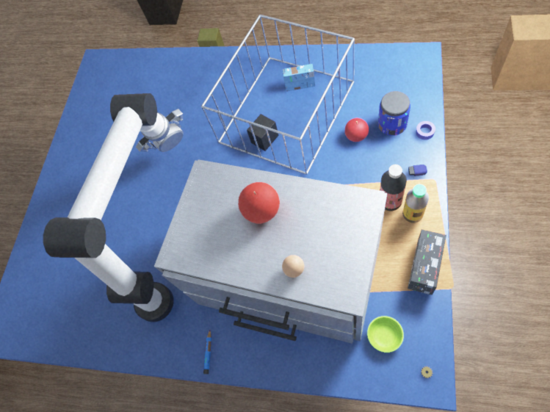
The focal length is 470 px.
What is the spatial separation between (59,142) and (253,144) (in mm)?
645

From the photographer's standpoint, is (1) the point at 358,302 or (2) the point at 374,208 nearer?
(1) the point at 358,302

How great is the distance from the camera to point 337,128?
4.523 feet

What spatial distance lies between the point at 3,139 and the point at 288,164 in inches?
77.47

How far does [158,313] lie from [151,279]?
12.3 centimetres

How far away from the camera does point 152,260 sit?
128.7 centimetres

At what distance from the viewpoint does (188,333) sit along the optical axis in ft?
3.89

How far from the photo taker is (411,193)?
1130mm

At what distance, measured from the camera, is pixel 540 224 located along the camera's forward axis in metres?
1.93

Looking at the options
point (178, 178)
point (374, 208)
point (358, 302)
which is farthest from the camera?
point (178, 178)

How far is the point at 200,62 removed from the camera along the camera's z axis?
5.149 ft

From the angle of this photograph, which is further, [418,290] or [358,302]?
[418,290]

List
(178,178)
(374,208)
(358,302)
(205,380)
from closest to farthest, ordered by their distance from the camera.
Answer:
(358,302), (374,208), (205,380), (178,178)

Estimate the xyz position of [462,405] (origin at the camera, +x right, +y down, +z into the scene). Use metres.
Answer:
(0.680, 0.722, 1.699)

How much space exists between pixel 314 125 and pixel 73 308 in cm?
84.7

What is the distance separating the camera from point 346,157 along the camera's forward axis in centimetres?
133.2

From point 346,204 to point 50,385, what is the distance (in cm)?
164.8

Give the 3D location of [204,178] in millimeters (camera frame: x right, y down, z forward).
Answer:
(-156, -62, 1039)

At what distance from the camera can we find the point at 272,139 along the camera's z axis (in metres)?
1.38

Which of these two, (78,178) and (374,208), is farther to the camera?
(78,178)

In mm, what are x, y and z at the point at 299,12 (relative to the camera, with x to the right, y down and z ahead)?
(137, -1092, 2639)

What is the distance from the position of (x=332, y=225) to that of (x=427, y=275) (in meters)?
0.30

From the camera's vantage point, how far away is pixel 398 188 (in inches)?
44.66
